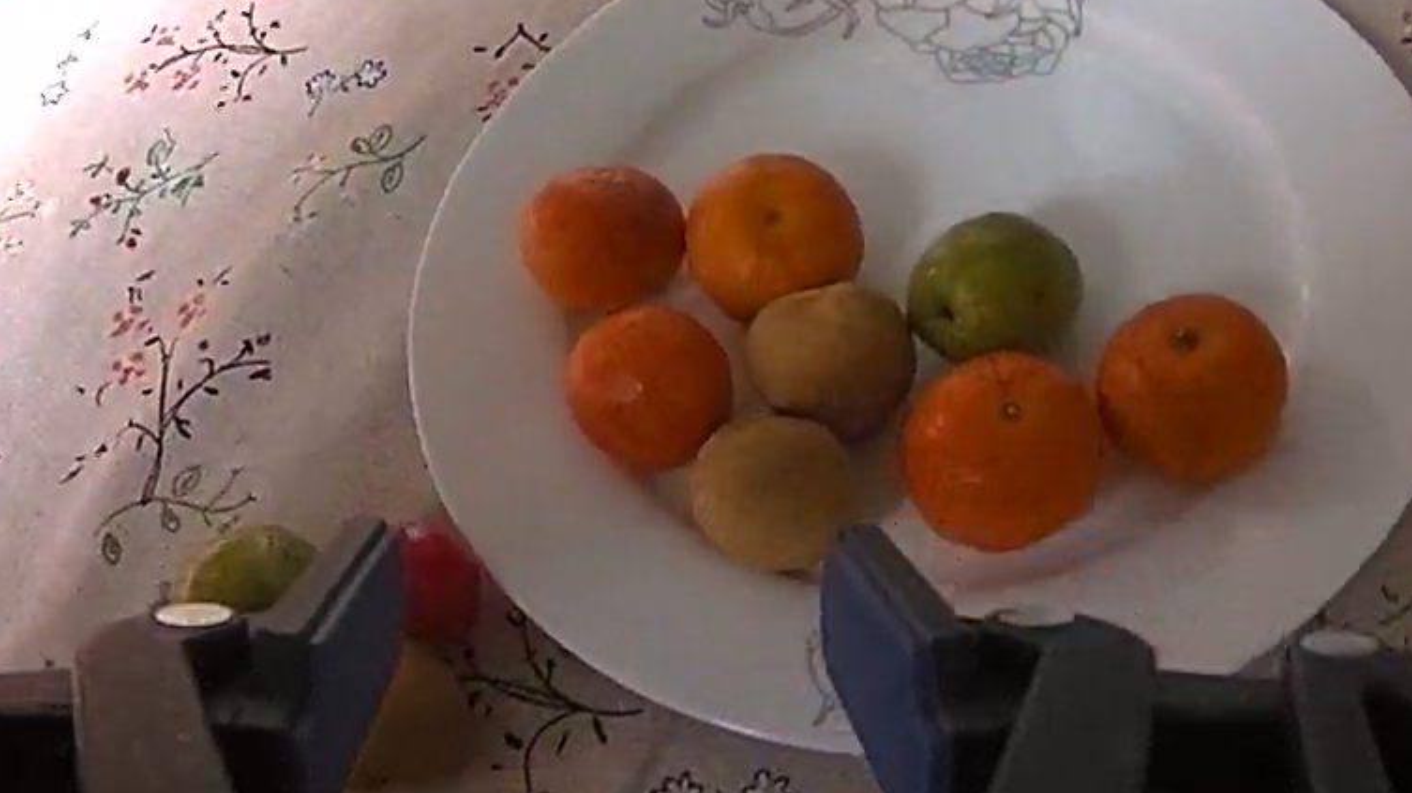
Q1. Reading the photo as a north-up map, which of the green fruit at <994, 280> or the orange at <1004, 450> would you reach first when walking in from its northern edge?
A1. the green fruit

Q2. To turn away from the green fruit at <994, 280>, should the wrist camera pan left or right?
A2. left

Q3. Where should a robot be, right or left of the orange at <1004, 450>, to pull it away from the side edge of the picture it's nearest?
A3. left

Q4. Which direction of camera yaw, left or right, would take the white plate at <1097, 70> farther from the middle of the image?
A4. left

